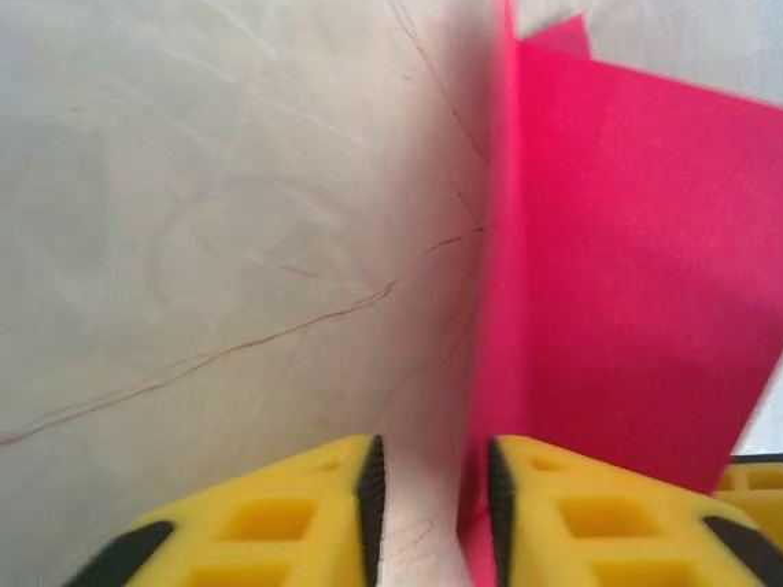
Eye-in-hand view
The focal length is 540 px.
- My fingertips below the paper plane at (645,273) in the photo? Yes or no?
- Yes
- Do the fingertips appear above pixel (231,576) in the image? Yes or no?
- Yes
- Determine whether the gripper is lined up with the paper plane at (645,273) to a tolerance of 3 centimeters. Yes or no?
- No
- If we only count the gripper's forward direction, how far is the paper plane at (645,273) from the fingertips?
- 3.4 centimeters
